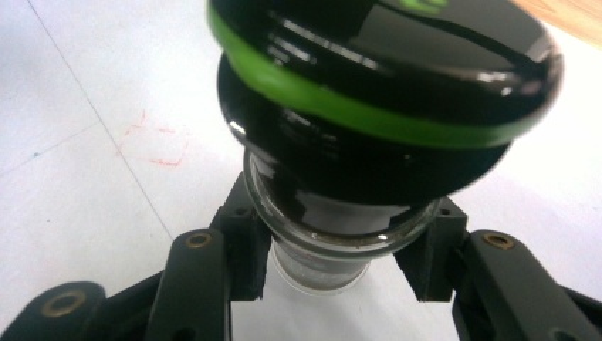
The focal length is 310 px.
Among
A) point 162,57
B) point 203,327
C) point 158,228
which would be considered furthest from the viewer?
point 162,57

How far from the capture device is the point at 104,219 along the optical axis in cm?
16.9

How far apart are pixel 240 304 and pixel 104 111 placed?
0.16 m

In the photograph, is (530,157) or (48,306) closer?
(48,306)

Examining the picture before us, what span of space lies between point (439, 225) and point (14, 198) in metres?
0.22

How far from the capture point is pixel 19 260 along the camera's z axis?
160mm

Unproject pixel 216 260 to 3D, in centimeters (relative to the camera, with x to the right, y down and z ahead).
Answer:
(-1.7, 1.8, 6.2)

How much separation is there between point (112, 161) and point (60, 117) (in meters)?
0.06

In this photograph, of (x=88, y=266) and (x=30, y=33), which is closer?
(x=88, y=266)

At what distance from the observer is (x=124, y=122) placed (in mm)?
199

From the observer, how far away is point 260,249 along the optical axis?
0.255 ft

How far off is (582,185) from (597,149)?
0.03m

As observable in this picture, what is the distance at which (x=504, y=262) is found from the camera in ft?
0.20

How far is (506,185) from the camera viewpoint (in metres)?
0.17

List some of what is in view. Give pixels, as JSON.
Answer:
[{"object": "glossy black lid", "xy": [398, 78]}, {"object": "clear glass jar", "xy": [334, 235]}, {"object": "bright green band", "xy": [369, 117]}]

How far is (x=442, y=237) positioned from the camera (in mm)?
75

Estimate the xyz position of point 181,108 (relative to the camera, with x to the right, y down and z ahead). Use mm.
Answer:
(-79, -41, 203)

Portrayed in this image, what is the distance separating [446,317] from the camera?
14.1 cm
